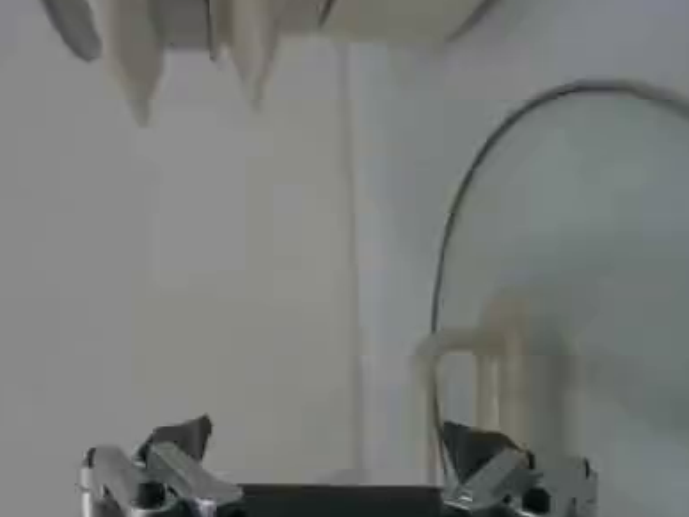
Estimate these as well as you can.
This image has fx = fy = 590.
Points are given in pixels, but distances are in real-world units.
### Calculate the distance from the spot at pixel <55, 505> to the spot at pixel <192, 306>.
255 millimetres or so.

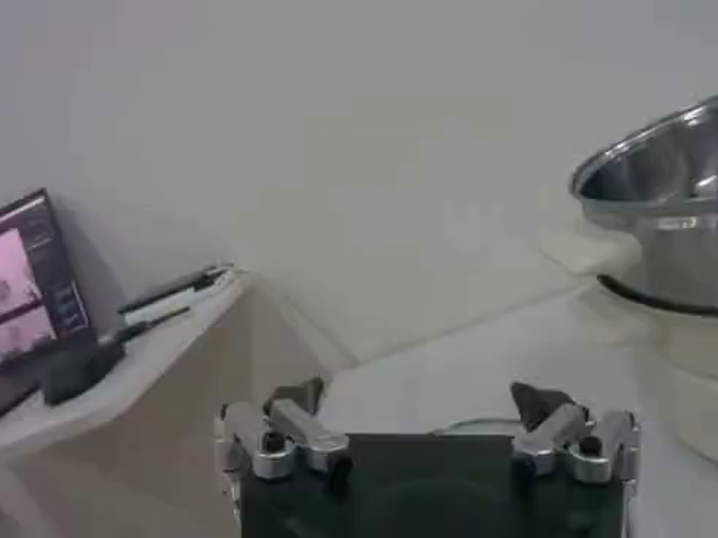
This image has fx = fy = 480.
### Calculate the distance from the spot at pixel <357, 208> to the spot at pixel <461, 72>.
234 millimetres or so.

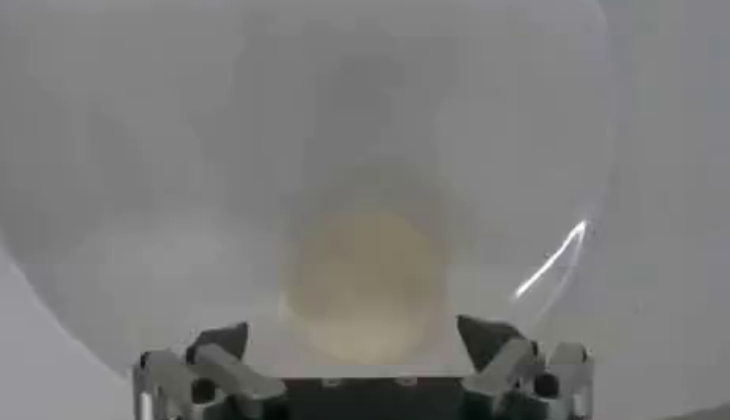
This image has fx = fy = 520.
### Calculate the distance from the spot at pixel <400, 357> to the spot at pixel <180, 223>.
136 millimetres or so.

